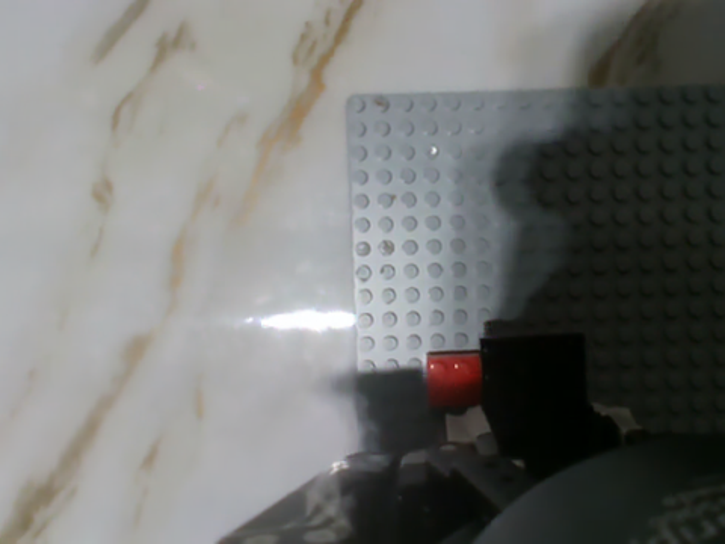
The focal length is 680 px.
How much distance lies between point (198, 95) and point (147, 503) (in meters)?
0.139

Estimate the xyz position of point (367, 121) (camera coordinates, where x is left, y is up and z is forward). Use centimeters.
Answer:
(-0.2, 5.0, 22.9)

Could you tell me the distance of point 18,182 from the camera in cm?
23.9

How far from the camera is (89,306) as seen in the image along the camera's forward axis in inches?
9.39

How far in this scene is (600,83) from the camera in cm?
22.4

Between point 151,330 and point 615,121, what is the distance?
0.171 m

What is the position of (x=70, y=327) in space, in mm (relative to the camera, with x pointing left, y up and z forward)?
(98, -19, 239)

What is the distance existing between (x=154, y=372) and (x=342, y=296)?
6.8 centimetres

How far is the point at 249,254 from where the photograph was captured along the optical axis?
0.769 ft

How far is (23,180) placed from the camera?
0.782 feet

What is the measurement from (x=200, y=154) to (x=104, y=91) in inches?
1.47

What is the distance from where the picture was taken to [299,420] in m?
0.235

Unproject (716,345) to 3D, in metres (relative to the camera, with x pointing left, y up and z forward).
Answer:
(-0.120, -0.025, 0.223)

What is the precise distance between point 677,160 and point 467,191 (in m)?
0.071

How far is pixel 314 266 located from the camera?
0.233m

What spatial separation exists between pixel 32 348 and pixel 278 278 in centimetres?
8.6

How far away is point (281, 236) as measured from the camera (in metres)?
0.233

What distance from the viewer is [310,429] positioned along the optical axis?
0.235 m
